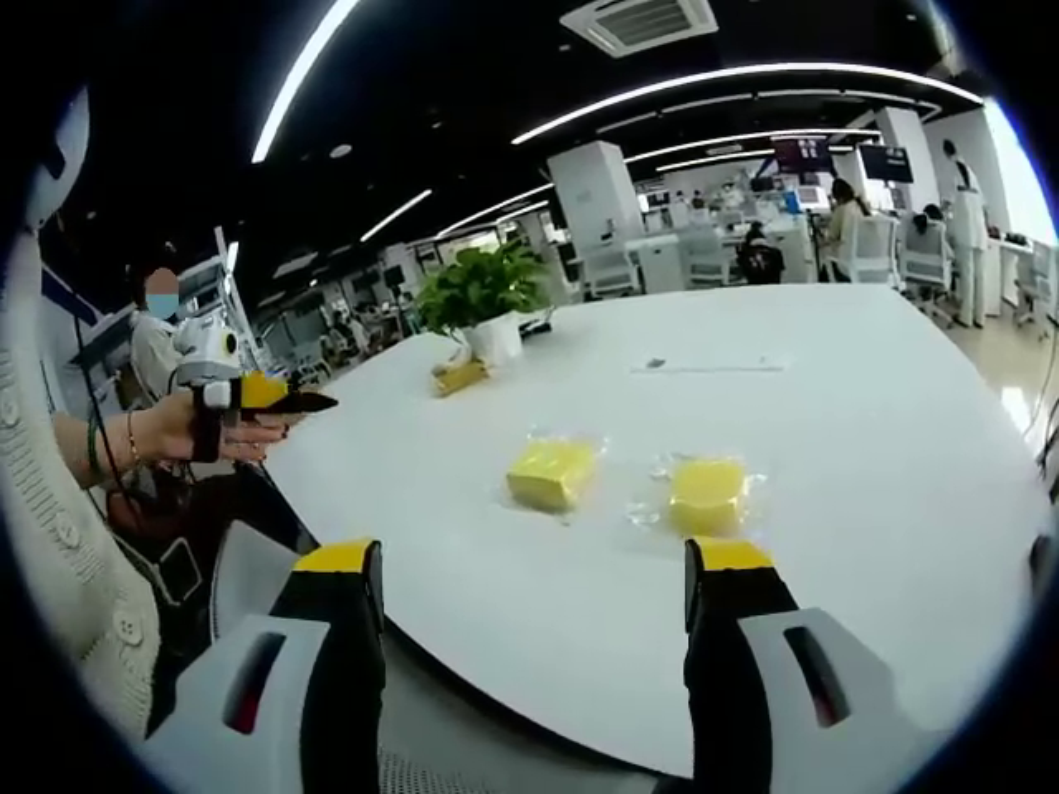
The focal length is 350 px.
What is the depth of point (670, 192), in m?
5.369
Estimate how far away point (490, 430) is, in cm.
62.5
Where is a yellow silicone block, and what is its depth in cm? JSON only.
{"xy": [550, 475], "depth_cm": 38.7}
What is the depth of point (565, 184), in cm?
505.7
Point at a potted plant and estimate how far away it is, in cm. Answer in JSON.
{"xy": [469, 298], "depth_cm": 84.0}
